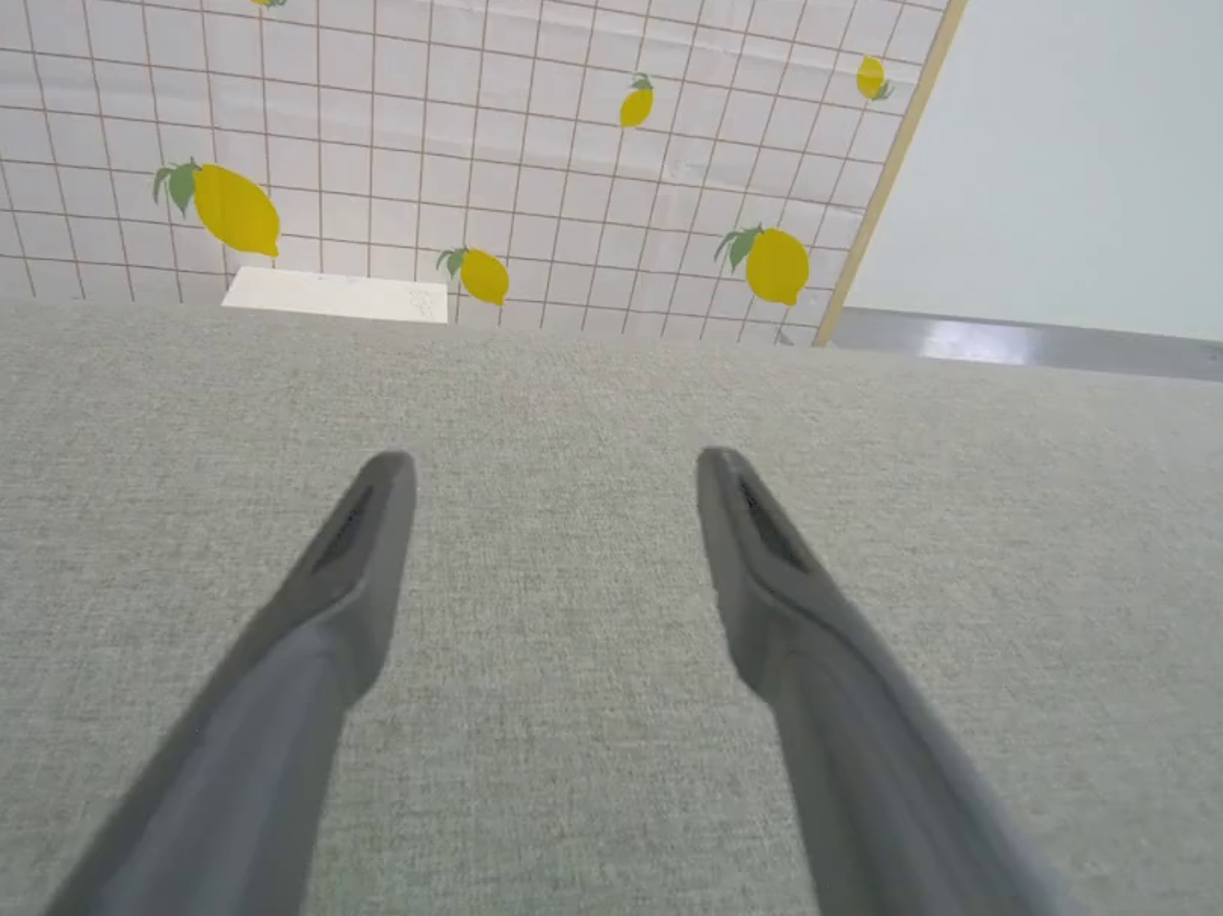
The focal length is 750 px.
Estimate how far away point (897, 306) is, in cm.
114.3
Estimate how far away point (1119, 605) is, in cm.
21.3
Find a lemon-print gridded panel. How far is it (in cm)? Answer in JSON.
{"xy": [318, 103], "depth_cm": 70.7}
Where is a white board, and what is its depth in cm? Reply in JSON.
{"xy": [1195, 118], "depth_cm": 101.7}
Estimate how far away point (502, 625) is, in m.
0.180
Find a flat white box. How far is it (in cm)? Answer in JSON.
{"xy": [336, 292], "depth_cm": 78.0}
